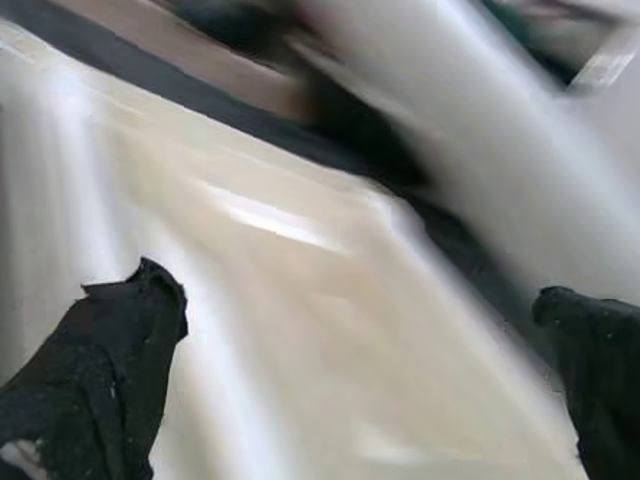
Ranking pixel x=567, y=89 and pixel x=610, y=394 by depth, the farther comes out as pixel x=567, y=89.
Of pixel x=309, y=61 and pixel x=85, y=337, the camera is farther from pixel x=309, y=61.
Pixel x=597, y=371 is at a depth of 86 mm.
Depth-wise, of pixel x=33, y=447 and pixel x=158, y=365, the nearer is pixel x=33, y=447.
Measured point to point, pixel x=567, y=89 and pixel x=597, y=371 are 870 mm apart.
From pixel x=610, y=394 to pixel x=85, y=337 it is 72 mm.
